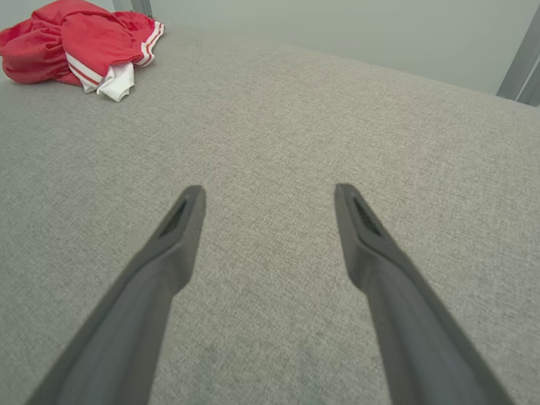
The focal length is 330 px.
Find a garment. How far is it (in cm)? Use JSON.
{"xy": [81, 44], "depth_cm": 35.9}
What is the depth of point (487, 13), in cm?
54.7
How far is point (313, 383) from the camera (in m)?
0.15
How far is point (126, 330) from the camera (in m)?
0.06
